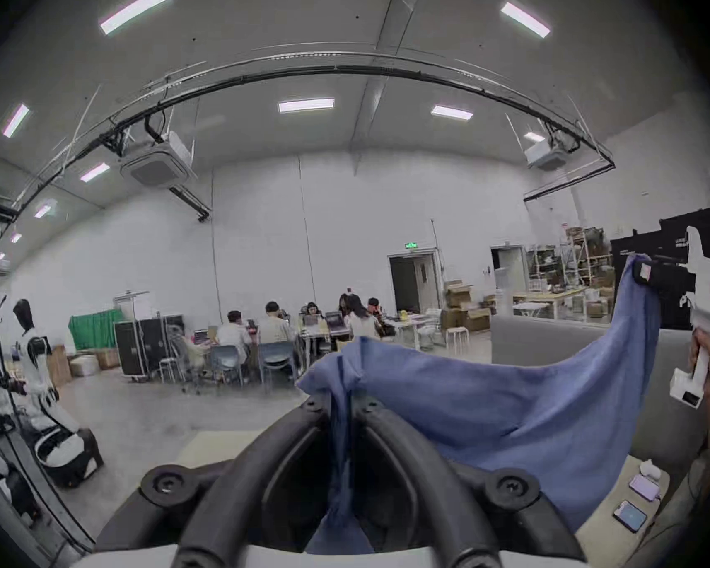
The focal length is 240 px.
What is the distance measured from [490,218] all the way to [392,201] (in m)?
3.702

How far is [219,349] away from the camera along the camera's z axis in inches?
113.82

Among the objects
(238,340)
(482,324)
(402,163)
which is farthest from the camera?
(402,163)

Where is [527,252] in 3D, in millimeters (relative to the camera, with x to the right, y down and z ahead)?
(6667, -1232, 7527)

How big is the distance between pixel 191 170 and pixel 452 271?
22.568ft

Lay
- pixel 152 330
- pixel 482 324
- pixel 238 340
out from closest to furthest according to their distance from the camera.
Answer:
pixel 238 340, pixel 152 330, pixel 482 324

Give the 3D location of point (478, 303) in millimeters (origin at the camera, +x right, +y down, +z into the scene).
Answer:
(3161, 487, 5501)

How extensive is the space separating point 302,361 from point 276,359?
2.328 ft

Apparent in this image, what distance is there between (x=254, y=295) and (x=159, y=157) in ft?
13.846

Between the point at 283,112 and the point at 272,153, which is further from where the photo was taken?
the point at 272,153

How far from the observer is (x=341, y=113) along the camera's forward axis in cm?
480.8

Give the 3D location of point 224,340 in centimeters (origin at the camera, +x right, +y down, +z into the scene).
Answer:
(-184.5, 79.8, 294.8)

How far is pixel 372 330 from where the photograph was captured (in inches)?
117.55

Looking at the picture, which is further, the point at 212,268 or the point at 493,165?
the point at 493,165

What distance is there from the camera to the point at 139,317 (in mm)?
5044

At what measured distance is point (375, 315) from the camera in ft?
14.346

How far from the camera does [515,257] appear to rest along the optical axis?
25.615ft

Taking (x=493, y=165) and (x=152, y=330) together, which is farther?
(x=493, y=165)

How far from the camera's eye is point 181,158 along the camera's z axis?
2.324m

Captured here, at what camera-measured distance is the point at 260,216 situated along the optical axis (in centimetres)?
590.3

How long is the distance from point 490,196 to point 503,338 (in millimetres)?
7983

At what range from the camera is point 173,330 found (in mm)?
2941

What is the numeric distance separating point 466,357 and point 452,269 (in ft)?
12.614
